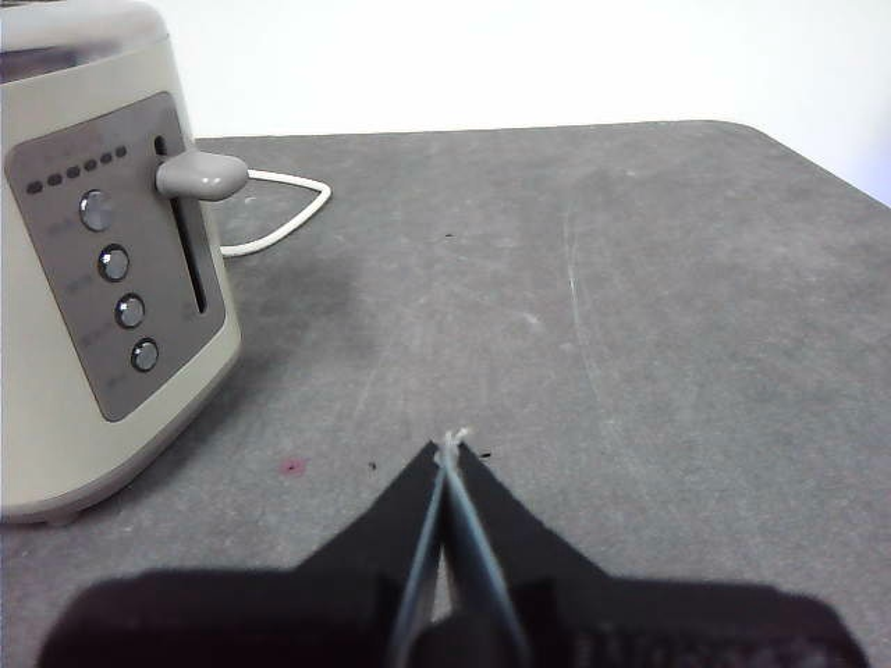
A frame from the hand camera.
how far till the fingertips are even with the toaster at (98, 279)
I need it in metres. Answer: 0.101 m ahead.
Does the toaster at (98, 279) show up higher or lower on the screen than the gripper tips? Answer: The toaster at (98, 279) is higher in the shot.
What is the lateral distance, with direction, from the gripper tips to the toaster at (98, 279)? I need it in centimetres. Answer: Estimate: 12.7 cm left.
